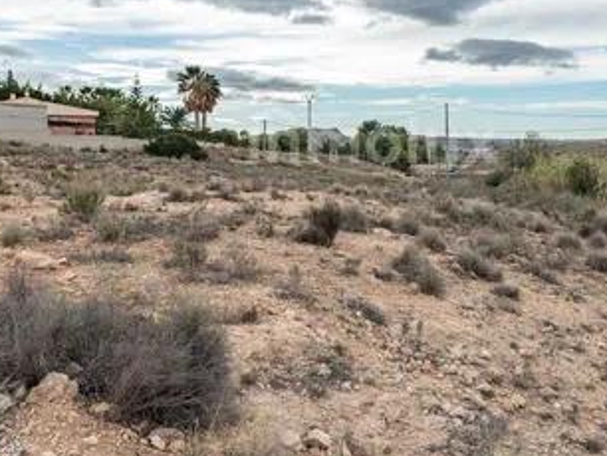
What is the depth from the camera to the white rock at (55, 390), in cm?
443.4
